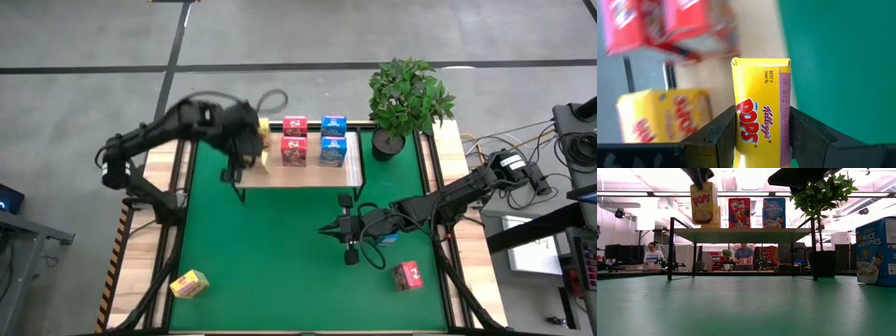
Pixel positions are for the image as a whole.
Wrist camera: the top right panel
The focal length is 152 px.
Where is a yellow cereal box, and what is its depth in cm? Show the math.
Location: (761, 112)
Opposite edges: (736, 112), (789, 112)
Span in pixels = 789 − 736 = 53 px
True span ≈ 3.1 cm
Depth = focal length × true span / span in pixels = 152 × 3.1 / 53 = 8.9 cm
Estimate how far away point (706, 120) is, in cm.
23.0
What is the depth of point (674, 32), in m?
0.131
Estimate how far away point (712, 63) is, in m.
0.256
